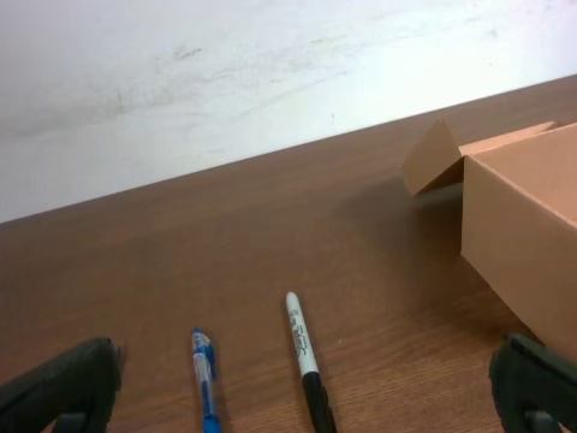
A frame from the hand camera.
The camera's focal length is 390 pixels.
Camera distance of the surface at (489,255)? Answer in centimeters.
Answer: The depth of the surface at (489,255) is 29.6 cm.
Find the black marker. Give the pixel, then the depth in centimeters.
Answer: (304,359), 28.4 cm
